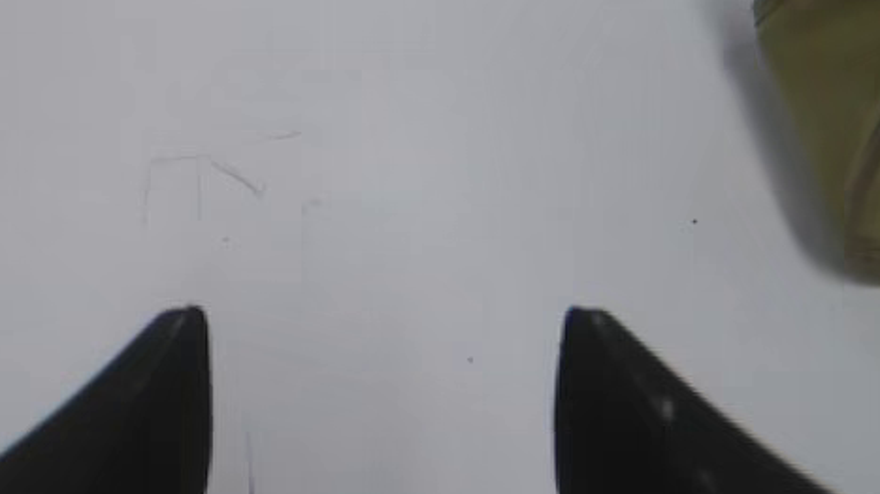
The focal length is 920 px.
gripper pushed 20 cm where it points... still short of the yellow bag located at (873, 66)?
Yes

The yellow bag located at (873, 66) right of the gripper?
Yes

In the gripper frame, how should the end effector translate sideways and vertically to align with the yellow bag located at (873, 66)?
Right by 21.0 cm and down by 4.3 cm

